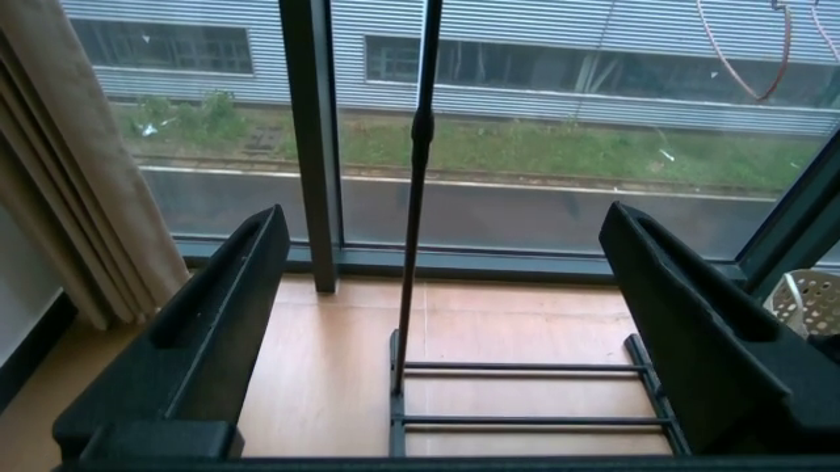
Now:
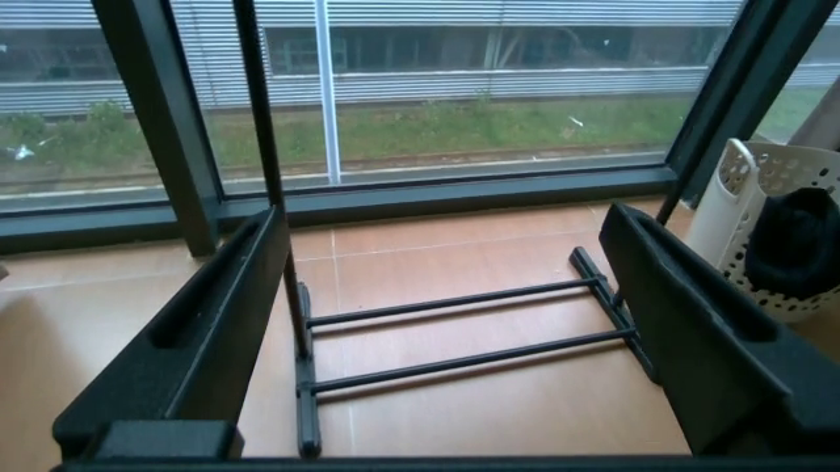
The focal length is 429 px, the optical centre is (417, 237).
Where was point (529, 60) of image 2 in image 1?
[624, 87]
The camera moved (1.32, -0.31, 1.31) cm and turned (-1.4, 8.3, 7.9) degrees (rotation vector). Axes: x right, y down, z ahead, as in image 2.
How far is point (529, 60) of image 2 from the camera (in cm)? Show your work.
In image 1: (624, 87)
Lens distortion: small
With the camera's turn undone = (624, 87) rotated by (1.4, -8.3, -7.9) degrees = (532, 62)
Shift in x = 532 - 529 = 3 px, too small to triangulate
Estimated depth ≈ 94.1 cm
